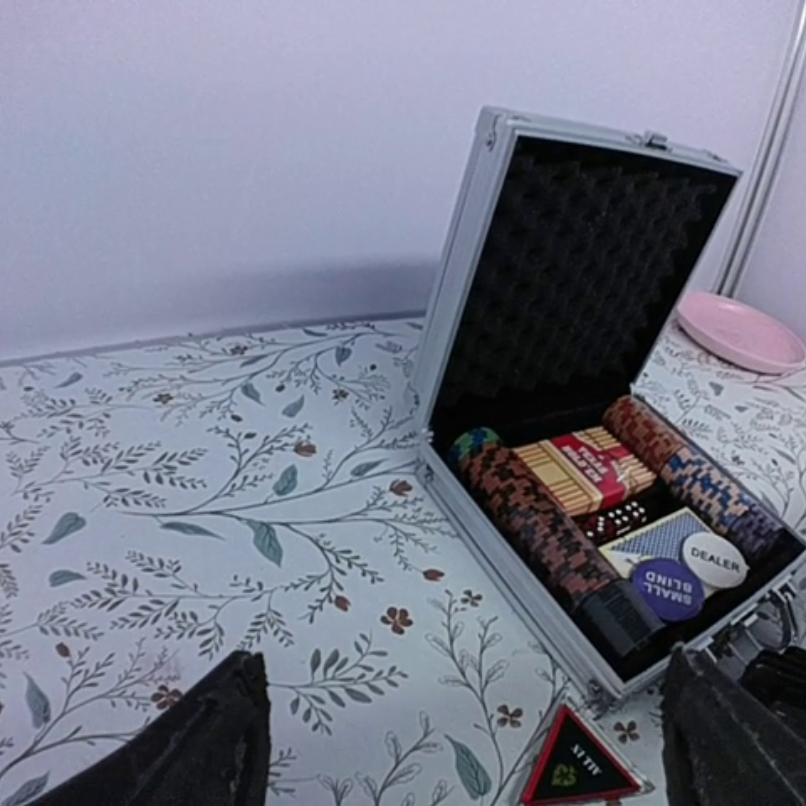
How far is the fingertip position from the silver case at pixel (497, 130)? [meters] No need to be exact.
=> 0.24 metres
